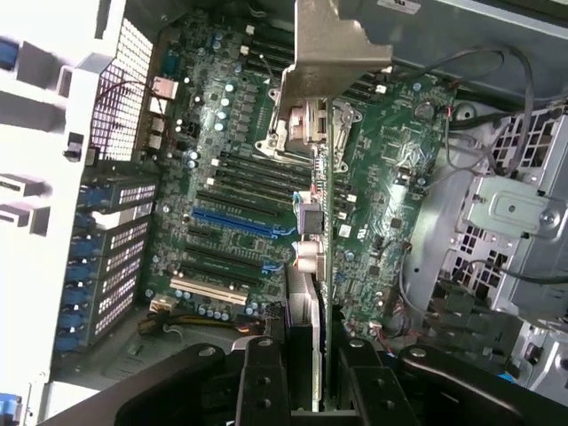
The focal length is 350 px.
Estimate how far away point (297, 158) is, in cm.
37.7
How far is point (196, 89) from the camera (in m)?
0.368
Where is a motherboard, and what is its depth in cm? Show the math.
Pixel: (225, 237)
Opposite edges: (146, 149), (417, 215)
Size in the image = sqrt((417 - 146)**2 + (215 - 149)**2) = 279 px
True size ~ 30.2 cm
Depth = focal length * true size / size in the image = 350 * 30.2 / 279 = 37.9 cm
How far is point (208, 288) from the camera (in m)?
0.386
